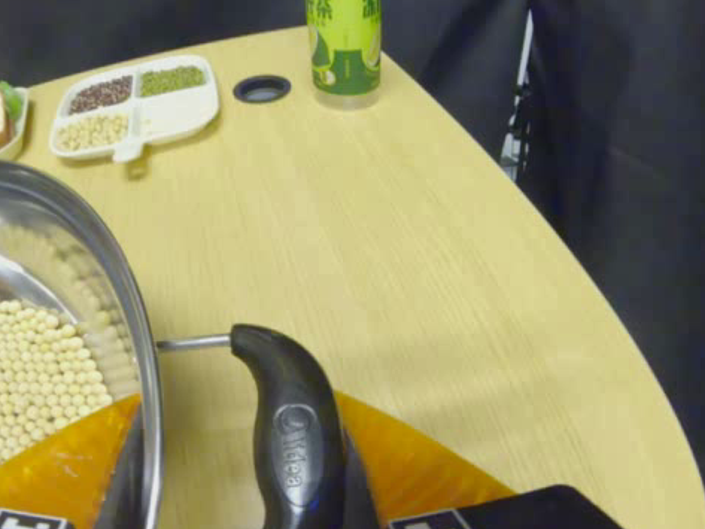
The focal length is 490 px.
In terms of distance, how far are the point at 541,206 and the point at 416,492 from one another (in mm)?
940

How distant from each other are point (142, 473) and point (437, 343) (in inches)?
6.92

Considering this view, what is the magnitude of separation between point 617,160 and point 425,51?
371mm

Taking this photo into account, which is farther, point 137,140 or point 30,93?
point 30,93

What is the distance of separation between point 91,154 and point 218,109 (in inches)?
4.55

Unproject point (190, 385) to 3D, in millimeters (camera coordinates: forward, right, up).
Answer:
(224, -77, -70)

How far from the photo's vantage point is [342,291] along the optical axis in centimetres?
26.8

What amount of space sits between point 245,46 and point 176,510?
51.1 centimetres

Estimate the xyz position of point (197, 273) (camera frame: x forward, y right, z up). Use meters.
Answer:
(0.274, -0.091, -0.007)

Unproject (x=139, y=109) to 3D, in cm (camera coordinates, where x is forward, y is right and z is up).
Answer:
(37.4, -18.4, 15.6)

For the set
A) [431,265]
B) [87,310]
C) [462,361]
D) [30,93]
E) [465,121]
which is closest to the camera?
[87,310]

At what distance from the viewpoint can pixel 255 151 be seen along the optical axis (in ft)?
1.159

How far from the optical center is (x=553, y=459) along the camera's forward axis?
203 mm

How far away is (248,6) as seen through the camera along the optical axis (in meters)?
0.578

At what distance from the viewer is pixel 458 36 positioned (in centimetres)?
71.3

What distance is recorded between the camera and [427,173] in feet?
1.105

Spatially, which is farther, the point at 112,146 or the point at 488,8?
the point at 488,8

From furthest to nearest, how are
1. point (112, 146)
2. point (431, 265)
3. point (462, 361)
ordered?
point (112, 146)
point (431, 265)
point (462, 361)

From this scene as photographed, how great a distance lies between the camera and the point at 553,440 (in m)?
0.210

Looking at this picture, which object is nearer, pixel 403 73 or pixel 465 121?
pixel 403 73

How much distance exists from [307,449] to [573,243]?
868 millimetres

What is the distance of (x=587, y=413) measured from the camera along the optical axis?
0.717 feet

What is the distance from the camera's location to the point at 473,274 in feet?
0.910
